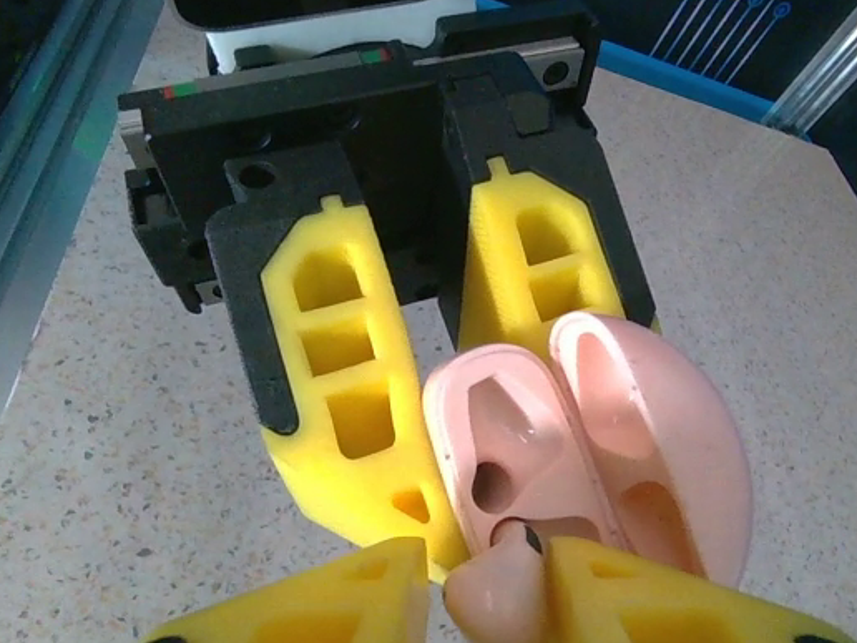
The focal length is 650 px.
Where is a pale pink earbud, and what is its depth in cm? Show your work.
Pixel: (505, 607)
Edge pixels: (474, 558), (548, 634)
Size in the image = √((548 - 474)² + (634 - 558)²) = 106 px
Real size ≈ 1.3 cm
Depth = focal length × real size / size in the image = 650 × 1.3 / 106 = 8.0 cm
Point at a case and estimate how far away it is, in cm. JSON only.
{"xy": [515, 454], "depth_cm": 9.9}
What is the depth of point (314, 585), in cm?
7.5
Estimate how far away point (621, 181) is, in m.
0.55
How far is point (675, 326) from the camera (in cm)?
46.1
